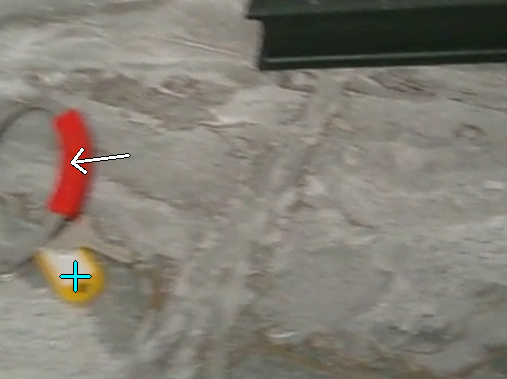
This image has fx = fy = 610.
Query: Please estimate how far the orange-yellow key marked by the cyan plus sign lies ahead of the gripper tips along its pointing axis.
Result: Approx. 16.5 centimetres.
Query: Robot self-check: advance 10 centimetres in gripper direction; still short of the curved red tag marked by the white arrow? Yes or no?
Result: Yes.
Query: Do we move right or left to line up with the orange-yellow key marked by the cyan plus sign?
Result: Left.
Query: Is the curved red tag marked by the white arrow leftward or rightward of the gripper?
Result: Left.
